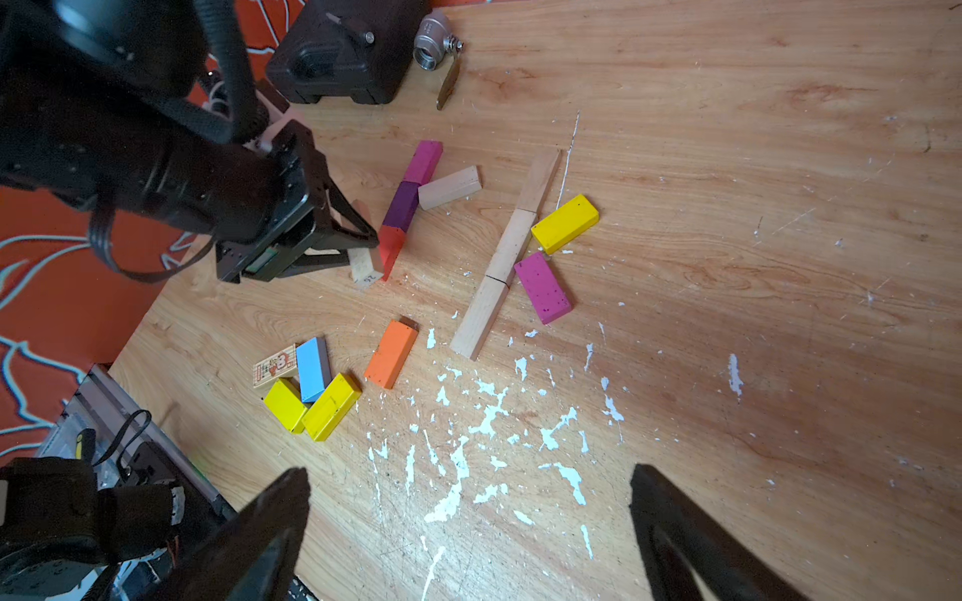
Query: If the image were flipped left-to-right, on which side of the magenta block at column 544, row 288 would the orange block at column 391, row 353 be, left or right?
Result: Right.
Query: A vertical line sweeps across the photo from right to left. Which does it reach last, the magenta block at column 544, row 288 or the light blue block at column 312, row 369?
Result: The light blue block.
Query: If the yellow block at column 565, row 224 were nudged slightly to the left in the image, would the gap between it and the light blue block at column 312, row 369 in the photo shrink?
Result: Yes.
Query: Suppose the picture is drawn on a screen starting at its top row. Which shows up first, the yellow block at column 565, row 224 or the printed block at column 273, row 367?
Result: The yellow block.
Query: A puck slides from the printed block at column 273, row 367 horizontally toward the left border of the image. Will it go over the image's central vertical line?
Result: No.
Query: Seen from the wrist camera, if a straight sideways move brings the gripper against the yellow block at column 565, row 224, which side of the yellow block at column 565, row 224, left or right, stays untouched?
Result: Right.
